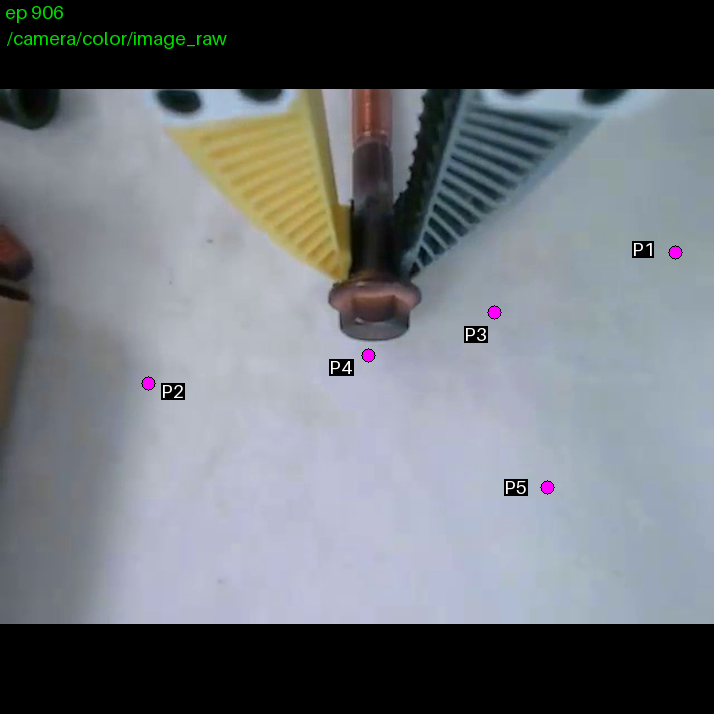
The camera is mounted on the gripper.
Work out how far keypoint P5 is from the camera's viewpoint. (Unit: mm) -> 146 mm
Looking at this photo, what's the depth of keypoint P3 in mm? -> 143 mm
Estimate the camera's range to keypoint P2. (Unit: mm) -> 134 mm
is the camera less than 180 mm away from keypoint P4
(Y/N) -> Y
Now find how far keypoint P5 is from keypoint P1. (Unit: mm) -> 79 mm
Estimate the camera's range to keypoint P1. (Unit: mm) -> 148 mm
